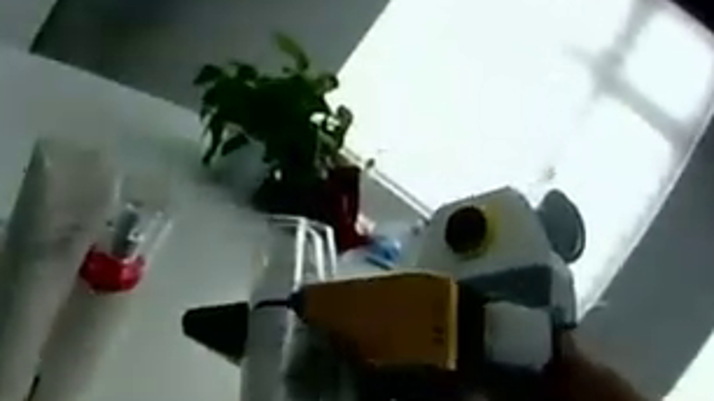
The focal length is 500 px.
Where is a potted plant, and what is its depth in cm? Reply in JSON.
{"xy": [278, 113], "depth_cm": 102.4}
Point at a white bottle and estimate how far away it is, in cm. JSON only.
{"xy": [66, 199], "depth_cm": 18.4}
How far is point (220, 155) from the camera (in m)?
1.061
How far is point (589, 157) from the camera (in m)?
2.106
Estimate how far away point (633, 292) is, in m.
1.988
